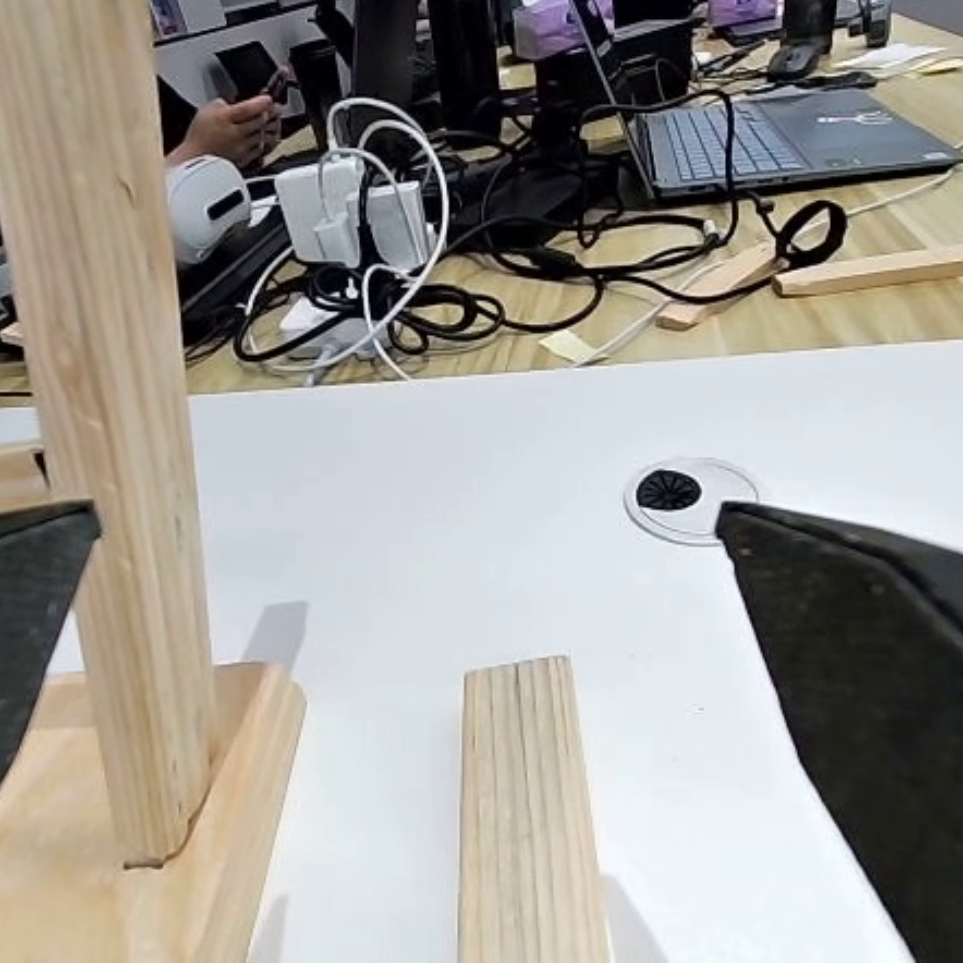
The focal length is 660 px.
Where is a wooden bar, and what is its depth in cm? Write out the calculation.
Position in the image: (530, 874)
Endpoints: (462, 810), (589, 810)
Size in the image = 589 - 462 = 127 px
Actual size: about 3.4 cm
Depth = focal length * actual size / size in the image = 660 * 3.4 / 127 = 17.7 cm
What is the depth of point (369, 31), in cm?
83.8
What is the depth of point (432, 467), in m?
0.346
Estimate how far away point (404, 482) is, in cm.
34.1
